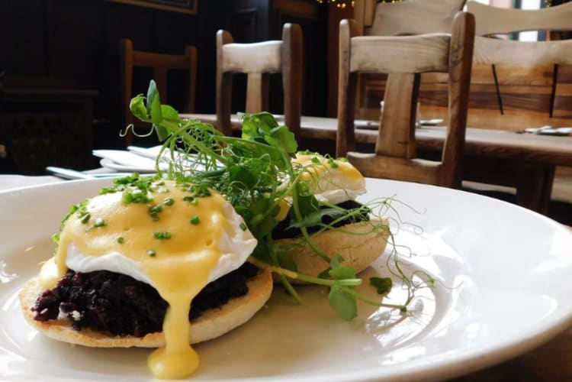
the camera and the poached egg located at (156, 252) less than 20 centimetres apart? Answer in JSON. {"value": false}
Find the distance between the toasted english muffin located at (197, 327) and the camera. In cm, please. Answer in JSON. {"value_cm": 29.9}
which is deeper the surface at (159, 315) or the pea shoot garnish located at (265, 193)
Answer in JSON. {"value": "pea shoot garnish located at (265, 193)"}
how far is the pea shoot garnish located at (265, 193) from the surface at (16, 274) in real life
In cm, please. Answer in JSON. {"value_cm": 11.9}
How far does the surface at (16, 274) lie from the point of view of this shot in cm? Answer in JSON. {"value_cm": 36.9}
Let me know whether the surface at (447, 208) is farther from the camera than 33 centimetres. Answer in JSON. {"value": true}
